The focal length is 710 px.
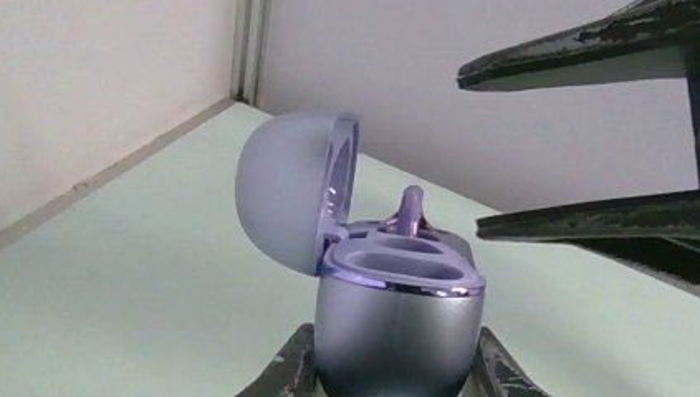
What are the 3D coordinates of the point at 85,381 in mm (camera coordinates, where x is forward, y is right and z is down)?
(540, -197, 137)

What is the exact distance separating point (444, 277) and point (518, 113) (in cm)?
73.9

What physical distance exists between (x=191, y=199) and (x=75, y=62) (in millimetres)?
166

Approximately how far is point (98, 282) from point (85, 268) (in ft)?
0.068

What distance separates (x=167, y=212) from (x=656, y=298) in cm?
52.0

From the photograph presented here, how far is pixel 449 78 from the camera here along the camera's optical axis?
841 mm

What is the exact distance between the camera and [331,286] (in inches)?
4.39

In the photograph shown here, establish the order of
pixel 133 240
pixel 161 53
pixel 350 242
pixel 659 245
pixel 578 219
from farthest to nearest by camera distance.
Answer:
pixel 161 53 > pixel 133 240 > pixel 659 245 > pixel 578 219 > pixel 350 242

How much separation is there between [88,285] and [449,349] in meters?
0.568

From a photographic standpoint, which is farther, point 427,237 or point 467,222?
point 467,222

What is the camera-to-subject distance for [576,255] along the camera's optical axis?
0.783m

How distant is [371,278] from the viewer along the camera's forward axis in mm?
107

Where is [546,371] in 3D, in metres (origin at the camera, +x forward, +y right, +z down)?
(0.628, 0.180, 0.158)

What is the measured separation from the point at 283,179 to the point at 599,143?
740 mm

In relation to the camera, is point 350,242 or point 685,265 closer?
point 350,242

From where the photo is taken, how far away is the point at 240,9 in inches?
35.36

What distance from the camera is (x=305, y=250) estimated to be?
114 mm

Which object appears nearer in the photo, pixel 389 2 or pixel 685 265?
pixel 685 265

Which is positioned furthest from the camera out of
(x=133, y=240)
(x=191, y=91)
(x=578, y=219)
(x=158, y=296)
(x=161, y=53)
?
(x=191, y=91)

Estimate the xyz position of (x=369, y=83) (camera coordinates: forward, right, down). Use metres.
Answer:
(0.891, 0.026, -0.140)

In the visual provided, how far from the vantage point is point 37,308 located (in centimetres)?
59.3

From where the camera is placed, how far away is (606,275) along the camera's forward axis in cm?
76.1

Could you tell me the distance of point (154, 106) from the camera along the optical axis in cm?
81.5
